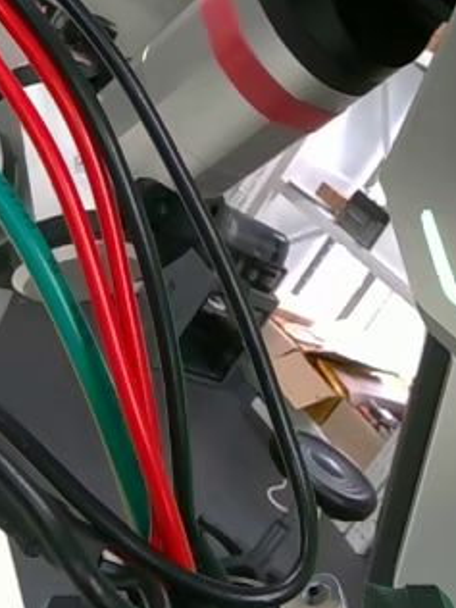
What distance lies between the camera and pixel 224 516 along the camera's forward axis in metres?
2.49

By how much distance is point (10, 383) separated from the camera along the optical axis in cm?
230.2

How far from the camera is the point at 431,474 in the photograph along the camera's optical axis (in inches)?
7.76

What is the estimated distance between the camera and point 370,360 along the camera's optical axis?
343.8 centimetres

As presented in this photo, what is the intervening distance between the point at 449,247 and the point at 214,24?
0.620ft

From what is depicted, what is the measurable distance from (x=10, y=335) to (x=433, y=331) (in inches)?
97.97

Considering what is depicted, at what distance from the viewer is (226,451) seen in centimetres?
287.9

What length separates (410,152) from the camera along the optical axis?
0.19m

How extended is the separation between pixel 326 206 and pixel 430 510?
9.544ft

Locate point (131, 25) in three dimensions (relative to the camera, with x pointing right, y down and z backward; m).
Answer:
(-0.381, -1.109, -2.975)

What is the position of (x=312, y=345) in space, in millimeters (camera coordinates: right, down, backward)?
(369, 177, -3277)

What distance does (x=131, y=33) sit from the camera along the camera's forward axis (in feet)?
9.81

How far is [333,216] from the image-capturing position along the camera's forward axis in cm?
296.3

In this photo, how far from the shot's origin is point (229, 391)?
11.003 ft

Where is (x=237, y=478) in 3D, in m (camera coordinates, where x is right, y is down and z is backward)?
(0.037, 0.628, -2.757)
